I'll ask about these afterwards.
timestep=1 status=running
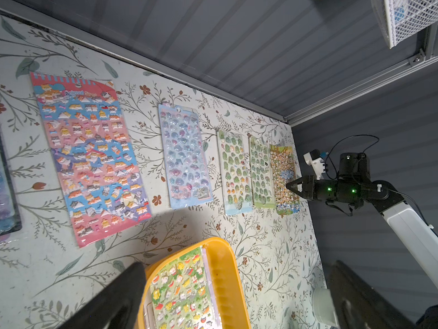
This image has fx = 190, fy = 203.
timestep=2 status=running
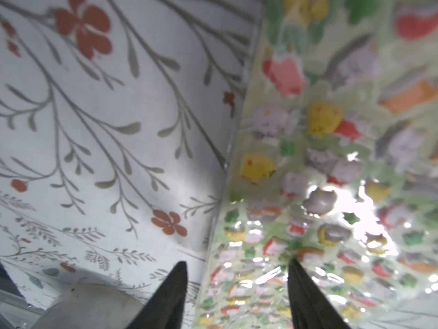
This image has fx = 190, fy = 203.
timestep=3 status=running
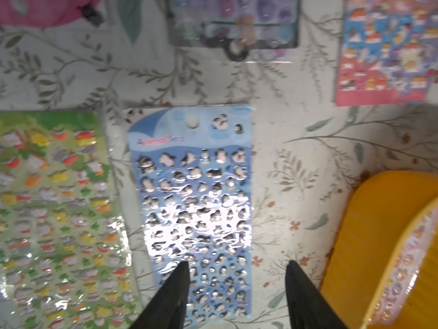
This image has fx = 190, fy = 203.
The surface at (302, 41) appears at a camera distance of 13.9 cm.
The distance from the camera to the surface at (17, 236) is 16.3 cm.
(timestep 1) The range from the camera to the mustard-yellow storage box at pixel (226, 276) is 32.9 cm.
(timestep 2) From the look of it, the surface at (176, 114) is 6.2 cm from the camera.
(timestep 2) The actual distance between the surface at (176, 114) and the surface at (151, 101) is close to 0.9 cm.
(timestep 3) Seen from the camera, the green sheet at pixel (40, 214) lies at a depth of 15.9 cm.
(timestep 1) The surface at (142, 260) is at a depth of 29.5 cm.
